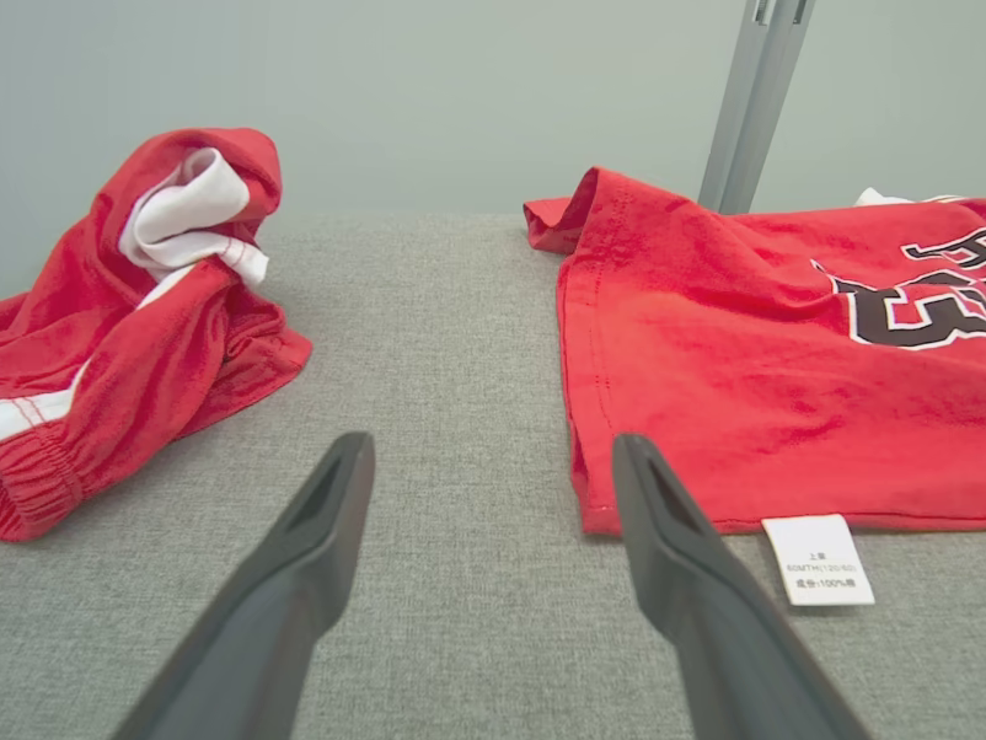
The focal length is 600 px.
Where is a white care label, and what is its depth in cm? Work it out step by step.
Pixel: (810, 539)
Opposite edges: (802, 516), (833, 603)
Apparent size = √((833 − 802)² + (603 − 516)²) = 92 px
Physical size ≈ 2.8 cm
Distance = focal length × physical size ÷ apparent size = 600 × 2.8 ÷ 92 = 18.3 cm
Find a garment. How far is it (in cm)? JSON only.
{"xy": [7, 403], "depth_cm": 18.7}
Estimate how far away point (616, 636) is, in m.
0.175
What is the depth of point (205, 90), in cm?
63.1
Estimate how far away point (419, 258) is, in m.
0.355
